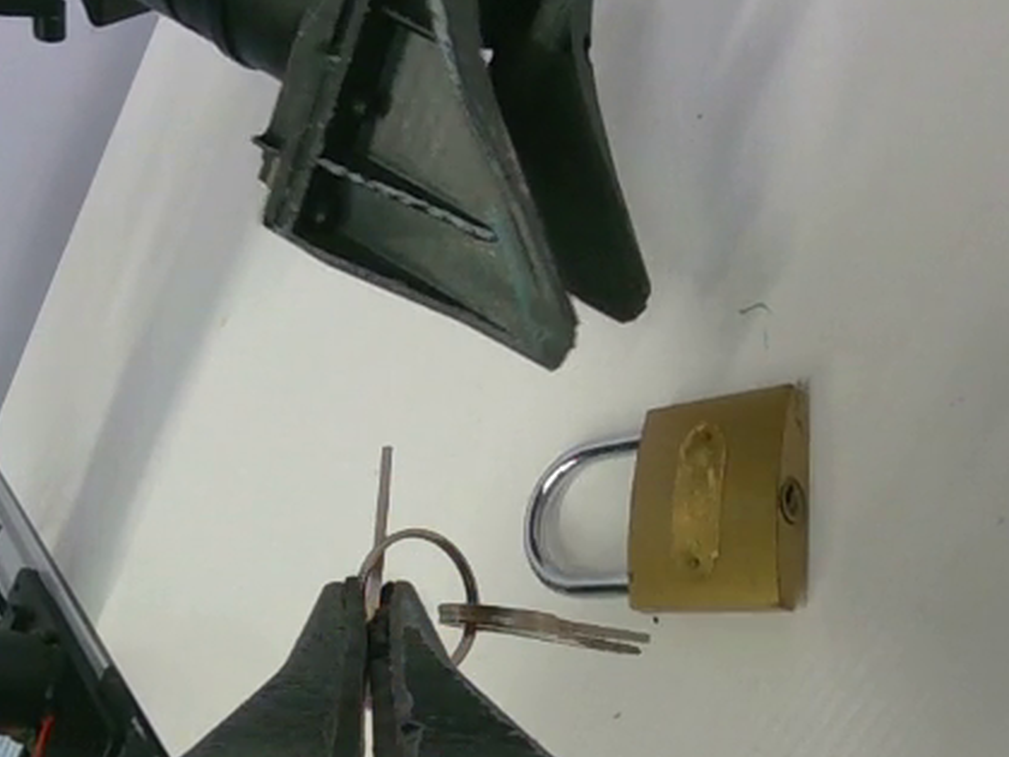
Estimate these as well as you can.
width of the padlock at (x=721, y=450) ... 6.3 centimeters
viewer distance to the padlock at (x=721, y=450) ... 30.9 centimeters
